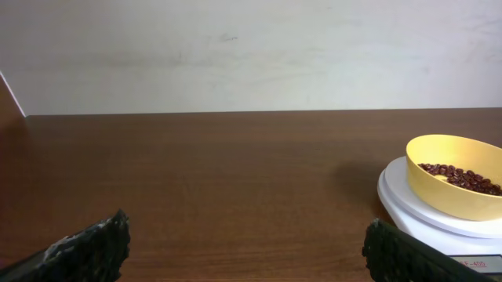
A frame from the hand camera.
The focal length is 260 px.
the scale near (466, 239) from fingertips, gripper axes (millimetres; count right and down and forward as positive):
[+224, +134, +120]
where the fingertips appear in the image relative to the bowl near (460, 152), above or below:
below
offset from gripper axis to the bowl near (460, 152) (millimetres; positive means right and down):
[+269, +82]
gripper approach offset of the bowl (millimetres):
214
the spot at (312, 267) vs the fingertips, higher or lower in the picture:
lower
